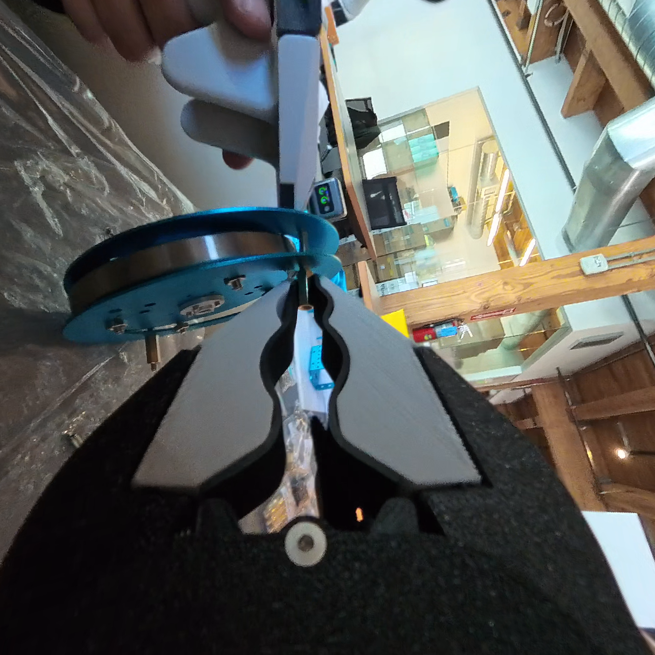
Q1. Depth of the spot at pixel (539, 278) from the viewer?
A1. roughly 255.8cm

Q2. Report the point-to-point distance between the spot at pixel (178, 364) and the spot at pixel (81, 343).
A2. roughly 10.1cm

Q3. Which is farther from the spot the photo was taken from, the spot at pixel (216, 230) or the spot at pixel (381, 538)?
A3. the spot at pixel (216, 230)

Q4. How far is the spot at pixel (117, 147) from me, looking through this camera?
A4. roughly 20.2cm

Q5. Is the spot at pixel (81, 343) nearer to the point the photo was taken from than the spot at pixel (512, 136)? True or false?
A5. true

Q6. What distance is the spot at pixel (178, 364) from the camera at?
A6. roughly 8.8cm

